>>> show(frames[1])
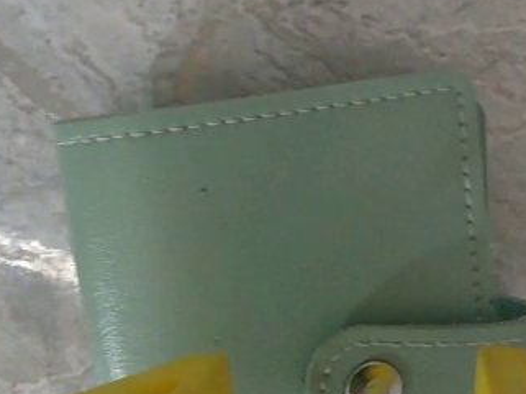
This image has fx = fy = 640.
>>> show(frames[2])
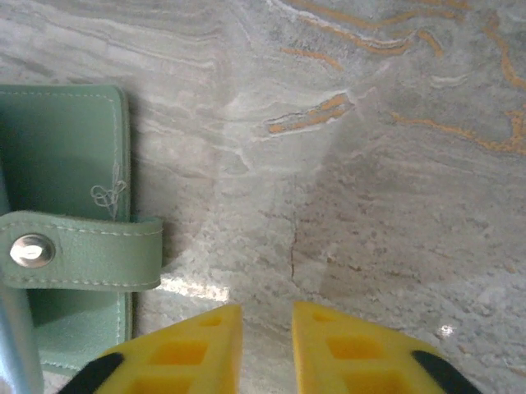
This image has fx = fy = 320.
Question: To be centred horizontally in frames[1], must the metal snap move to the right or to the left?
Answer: left

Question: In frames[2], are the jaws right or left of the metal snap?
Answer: right

